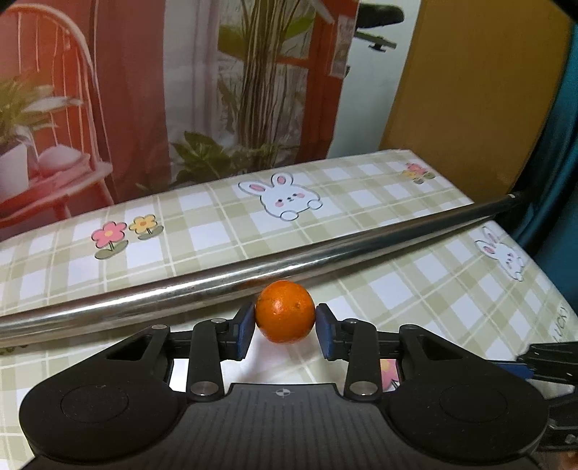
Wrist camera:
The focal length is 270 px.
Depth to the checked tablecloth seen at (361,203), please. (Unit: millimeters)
It's about 295 mm away.
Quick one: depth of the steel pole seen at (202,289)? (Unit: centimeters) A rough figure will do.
The camera is 17 cm from the steel pole seen at (202,289).
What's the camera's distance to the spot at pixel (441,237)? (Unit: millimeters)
Around 269 mm.
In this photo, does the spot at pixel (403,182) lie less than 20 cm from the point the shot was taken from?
No
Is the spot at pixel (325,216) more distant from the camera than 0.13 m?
Yes
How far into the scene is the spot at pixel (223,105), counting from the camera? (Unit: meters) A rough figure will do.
0.41 m or so.
